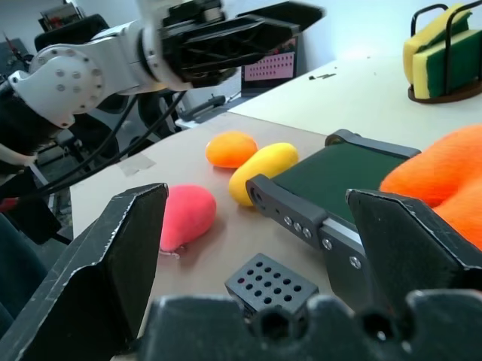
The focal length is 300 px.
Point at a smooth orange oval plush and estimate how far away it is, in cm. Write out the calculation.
Position in the image: (231, 148)
Edge pixels: (214, 165), (245, 134)
Apparent size = √((245 - 214)² + (165 - 134)²) = 44 px
Actual size ≈ 6.5 cm
Depth = focal length × actual size / apparent size = 300 × 6.5 / 44 = 44.3 cm
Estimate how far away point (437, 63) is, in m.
0.408
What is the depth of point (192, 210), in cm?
30.5
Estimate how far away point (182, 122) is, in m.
1.179
